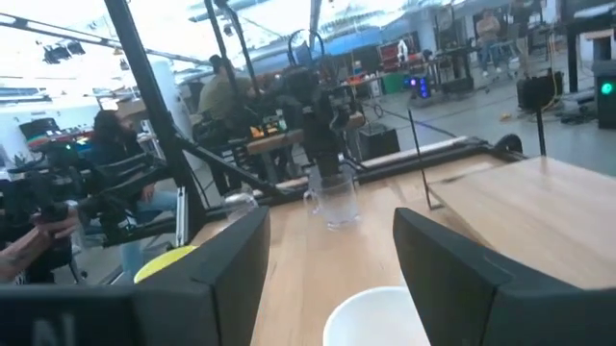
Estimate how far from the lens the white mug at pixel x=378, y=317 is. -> approximately 0.25 m
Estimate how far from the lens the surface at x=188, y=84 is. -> approximately 4.06 m
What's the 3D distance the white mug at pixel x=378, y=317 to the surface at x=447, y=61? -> approximately 4.84 m
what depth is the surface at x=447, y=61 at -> approximately 4.37 m
